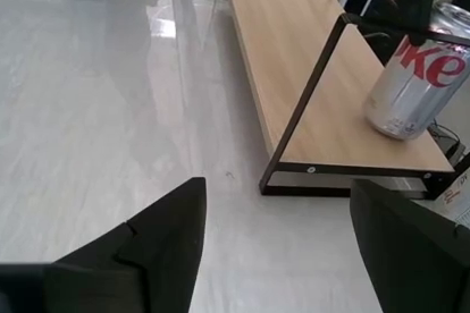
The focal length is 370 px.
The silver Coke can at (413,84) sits 11 inches from the gripper's fingertips.
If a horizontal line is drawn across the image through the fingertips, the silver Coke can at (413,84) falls above it.
